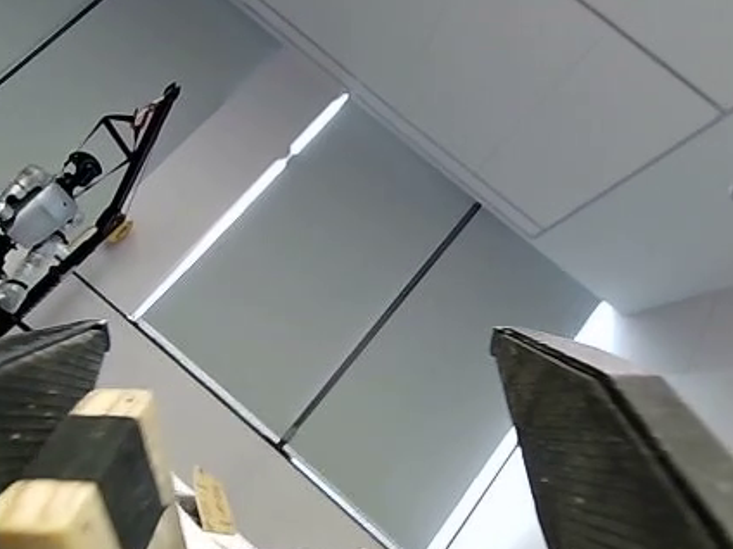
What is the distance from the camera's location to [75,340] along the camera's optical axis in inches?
3.11

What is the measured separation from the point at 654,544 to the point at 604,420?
0.046 ft

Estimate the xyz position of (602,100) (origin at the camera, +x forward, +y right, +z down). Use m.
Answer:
(1.820, 0.756, -0.560)

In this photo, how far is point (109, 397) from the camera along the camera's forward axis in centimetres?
7.8

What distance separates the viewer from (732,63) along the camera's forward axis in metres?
1.513

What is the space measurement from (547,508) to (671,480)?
0.092 ft

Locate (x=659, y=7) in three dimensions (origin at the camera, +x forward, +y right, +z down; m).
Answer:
(1.508, 0.767, -0.703)

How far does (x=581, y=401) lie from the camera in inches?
2.80

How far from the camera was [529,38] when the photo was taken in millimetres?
1801

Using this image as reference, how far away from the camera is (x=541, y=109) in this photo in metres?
1.982

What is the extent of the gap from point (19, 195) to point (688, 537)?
6.744 feet

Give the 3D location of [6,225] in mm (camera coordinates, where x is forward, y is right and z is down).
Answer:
(1665, -1210, -167)

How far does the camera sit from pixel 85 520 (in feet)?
0.187

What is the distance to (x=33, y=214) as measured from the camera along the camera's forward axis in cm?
171.8

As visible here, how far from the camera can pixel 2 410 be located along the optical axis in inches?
2.35

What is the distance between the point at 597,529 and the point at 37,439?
0.239 feet
